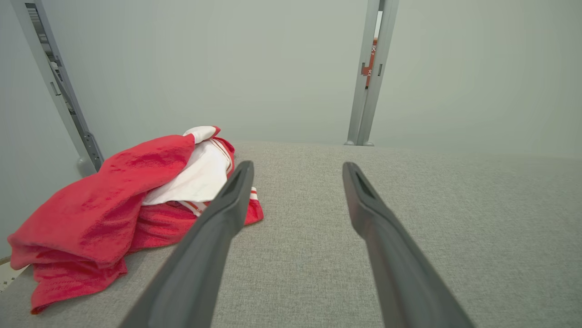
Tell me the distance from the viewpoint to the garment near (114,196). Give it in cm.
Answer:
21.0 cm
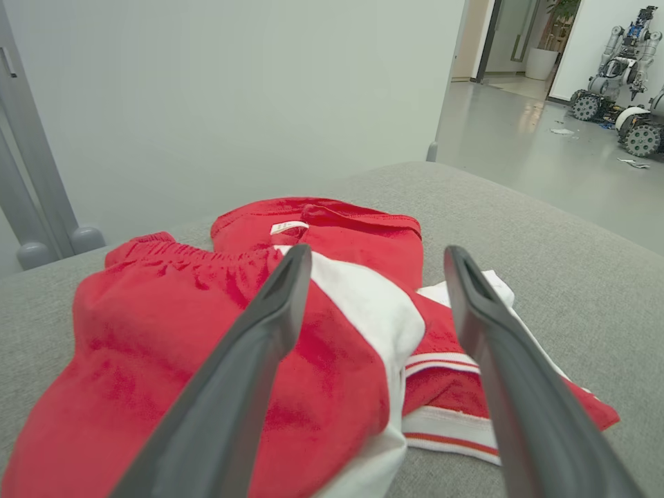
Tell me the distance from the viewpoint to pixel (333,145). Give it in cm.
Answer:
81.1 cm
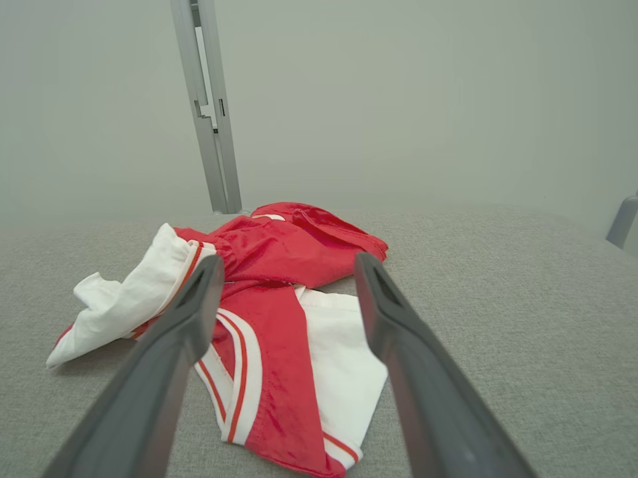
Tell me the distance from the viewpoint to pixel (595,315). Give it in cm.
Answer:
30.1 cm
